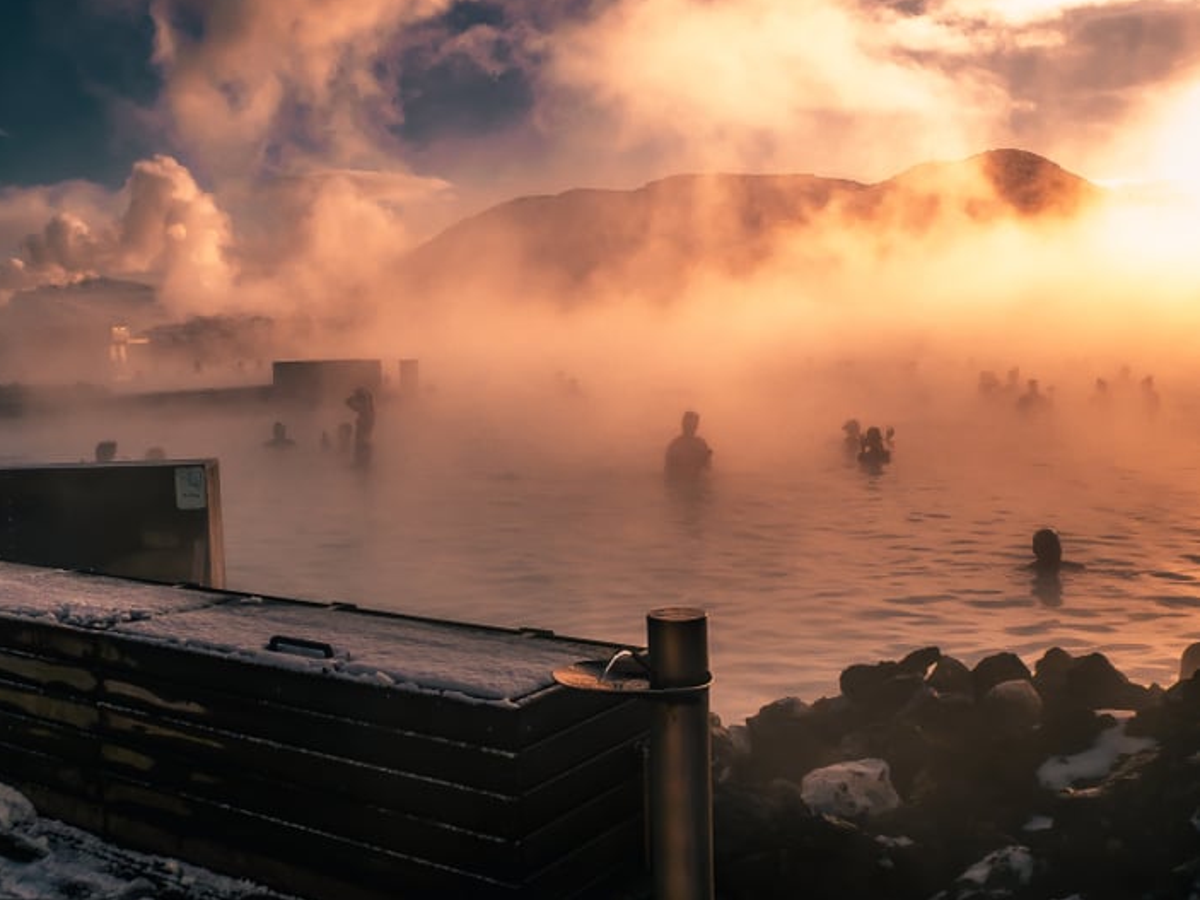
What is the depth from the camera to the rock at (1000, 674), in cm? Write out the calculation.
Opposite edges: (970, 678), (1027, 665)
Actual size across the line of sight ≈ 36.7 cm
Size in the image = √((1027 - 970)² + (678 - 665)²) = 58 px
Focal length ≈ 1120 px
Depth = focal length × actual size / size in the image = 1120 × 36.7 / 58 = 708.7 cm
